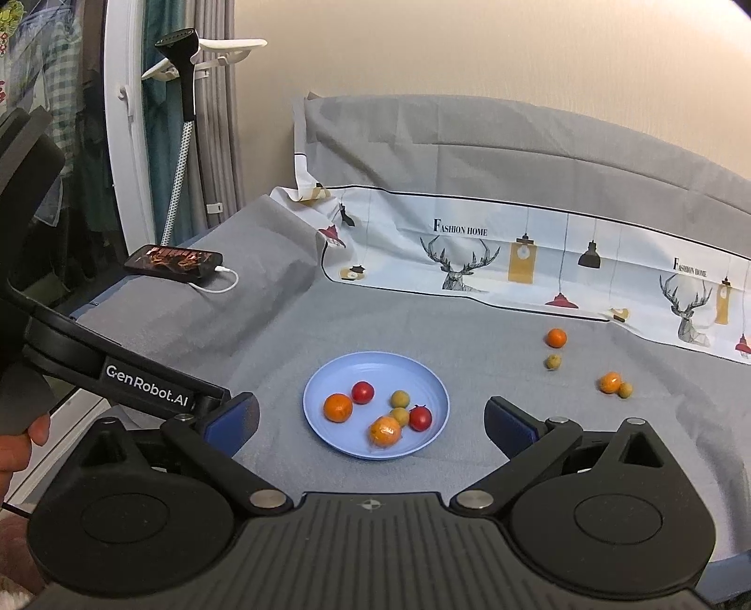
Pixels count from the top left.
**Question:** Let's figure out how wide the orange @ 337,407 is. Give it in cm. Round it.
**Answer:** 4cm

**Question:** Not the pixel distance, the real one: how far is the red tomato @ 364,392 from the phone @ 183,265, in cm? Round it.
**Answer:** 32cm

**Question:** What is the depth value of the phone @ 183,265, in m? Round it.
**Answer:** 0.46m

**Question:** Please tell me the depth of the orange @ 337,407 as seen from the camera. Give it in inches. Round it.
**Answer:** 17in

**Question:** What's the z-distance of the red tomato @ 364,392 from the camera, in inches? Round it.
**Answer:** 18in

